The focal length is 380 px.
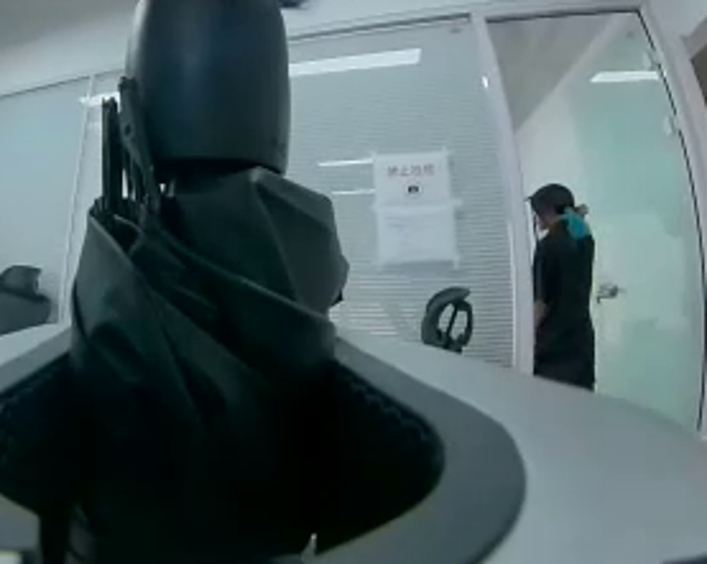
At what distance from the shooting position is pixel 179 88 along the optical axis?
0.09m

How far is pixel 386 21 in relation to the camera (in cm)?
160.4

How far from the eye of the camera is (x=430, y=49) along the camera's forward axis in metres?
1.63

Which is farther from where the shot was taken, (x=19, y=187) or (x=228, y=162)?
(x=19, y=187)

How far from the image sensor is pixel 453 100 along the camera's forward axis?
5.363 feet

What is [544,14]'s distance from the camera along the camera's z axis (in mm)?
1606

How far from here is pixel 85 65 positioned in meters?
1.66

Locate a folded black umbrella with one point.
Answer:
[210,312]

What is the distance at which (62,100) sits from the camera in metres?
1.69

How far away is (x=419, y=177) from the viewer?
5.412ft

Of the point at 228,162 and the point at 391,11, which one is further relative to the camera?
the point at 391,11

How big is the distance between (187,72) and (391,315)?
161.4 centimetres

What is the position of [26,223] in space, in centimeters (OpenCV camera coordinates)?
(-185.3, -22.0, 171.3)

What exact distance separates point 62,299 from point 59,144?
3.054 ft

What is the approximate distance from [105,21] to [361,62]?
5.386 feet

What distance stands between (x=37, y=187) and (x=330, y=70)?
1.83 m

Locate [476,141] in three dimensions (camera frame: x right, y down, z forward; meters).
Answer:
(0.542, -0.555, 1.639)
